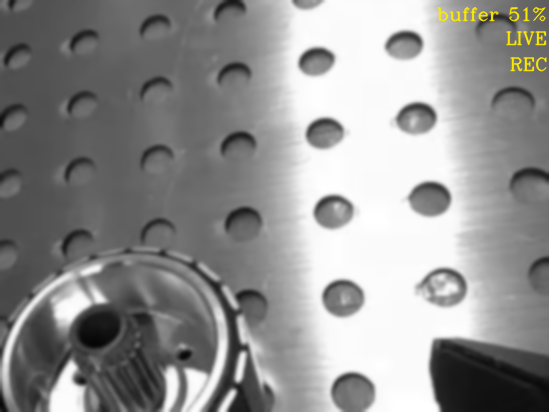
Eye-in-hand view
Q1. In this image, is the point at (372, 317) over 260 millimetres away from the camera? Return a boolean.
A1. false

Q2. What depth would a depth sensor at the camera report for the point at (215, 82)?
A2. approximately 153 millimetres

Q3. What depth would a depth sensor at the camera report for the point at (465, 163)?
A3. approximately 137 millimetres

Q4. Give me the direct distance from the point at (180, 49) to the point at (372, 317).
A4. approximately 69 millimetres

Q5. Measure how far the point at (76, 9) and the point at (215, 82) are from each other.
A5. approximately 41 millimetres

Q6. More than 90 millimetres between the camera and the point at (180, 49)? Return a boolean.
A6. true

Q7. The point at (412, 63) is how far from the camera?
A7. approximately 148 millimetres

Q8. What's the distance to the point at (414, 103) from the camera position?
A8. approximately 144 millimetres

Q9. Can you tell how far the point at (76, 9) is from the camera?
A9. approximately 169 millimetres

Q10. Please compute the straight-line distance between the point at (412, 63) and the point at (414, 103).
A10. approximately 9 millimetres

